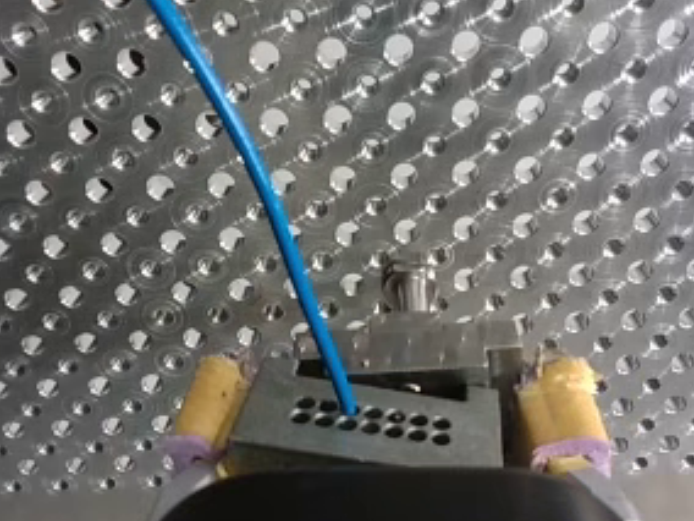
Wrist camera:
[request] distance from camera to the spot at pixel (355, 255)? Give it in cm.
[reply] 26
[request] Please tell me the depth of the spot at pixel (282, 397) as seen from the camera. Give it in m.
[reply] 0.13
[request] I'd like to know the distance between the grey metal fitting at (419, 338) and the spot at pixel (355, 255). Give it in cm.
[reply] 12
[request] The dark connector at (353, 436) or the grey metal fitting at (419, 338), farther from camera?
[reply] grey metal fitting
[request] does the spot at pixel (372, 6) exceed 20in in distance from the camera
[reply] no
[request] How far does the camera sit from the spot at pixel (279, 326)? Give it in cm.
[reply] 28
